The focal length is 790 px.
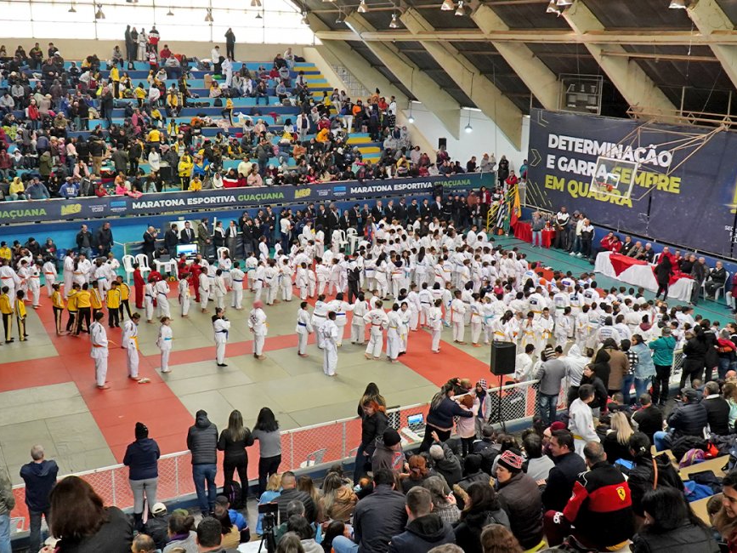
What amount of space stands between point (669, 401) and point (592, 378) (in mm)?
3372

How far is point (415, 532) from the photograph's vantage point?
5.50 metres

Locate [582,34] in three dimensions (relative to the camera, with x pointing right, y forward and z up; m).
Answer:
(6.45, 23.77, 7.28)

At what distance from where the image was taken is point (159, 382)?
1652 centimetres

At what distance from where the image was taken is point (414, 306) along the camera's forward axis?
19.2 metres

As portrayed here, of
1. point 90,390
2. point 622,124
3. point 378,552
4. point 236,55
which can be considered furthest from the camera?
point 236,55

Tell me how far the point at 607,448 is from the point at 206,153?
79.2 feet

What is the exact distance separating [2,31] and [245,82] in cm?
1068

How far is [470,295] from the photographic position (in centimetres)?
1933

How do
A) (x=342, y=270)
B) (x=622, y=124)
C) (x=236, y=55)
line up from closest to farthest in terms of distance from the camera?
(x=342, y=270) < (x=622, y=124) < (x=236, y=55)

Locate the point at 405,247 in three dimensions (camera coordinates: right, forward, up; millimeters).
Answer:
(1152, 24878, 925)

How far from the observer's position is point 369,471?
1084 cm

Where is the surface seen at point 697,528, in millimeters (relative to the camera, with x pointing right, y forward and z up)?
(2048, 4916, -1569)

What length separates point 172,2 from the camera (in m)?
37.8

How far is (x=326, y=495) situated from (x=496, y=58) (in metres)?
25.1

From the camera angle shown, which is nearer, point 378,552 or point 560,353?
point 378,552

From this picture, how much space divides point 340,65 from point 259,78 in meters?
4.92

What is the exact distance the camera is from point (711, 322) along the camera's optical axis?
68.3 feet

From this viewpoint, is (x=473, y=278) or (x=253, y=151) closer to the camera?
(x=473, y=278)

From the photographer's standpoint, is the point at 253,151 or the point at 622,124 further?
the point at 253,151

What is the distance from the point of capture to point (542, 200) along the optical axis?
101 feet

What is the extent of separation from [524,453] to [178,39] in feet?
112

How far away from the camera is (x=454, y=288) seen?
933 inches
